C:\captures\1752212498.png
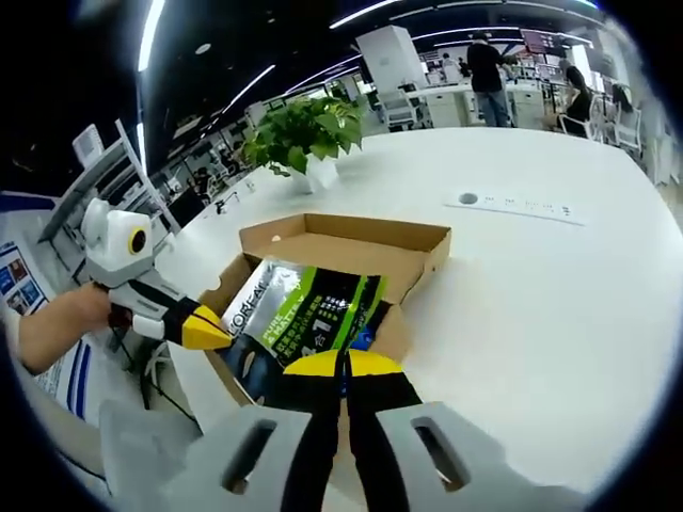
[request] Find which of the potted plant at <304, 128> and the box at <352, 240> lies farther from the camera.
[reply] The potted plant.
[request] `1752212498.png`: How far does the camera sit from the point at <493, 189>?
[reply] 37.5 centimetres.
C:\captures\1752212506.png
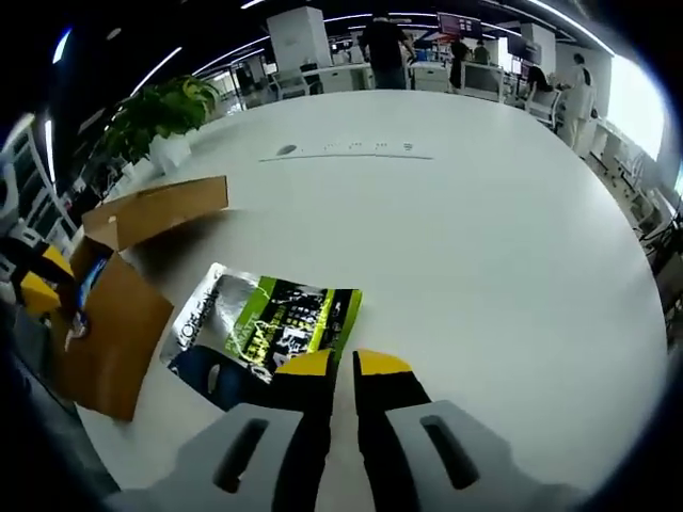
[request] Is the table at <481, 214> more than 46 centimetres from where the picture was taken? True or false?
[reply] False.
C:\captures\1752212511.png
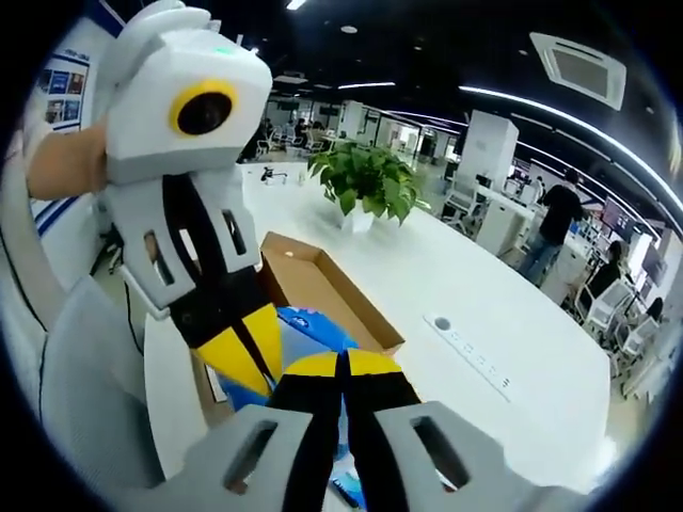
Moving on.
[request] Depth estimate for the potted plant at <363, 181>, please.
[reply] 63.4 centimetres.
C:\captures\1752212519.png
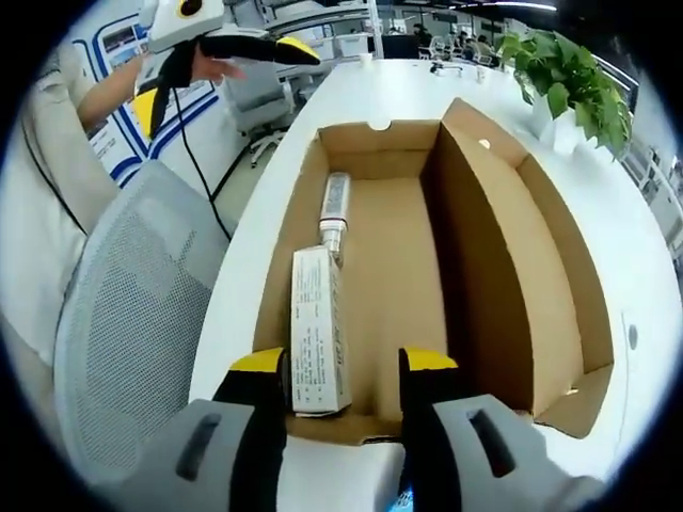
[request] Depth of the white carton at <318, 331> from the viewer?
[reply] 13.5 centimetres.
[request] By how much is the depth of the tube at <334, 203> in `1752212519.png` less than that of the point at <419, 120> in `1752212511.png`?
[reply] 511.2 centimetres.
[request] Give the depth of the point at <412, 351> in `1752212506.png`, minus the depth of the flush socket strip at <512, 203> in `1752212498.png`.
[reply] -19.3 centimetres.
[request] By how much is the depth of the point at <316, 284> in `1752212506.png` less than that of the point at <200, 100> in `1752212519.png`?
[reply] 108.6 centimetres.
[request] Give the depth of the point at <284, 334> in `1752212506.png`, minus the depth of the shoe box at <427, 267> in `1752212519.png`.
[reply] -6.0 centimetres.
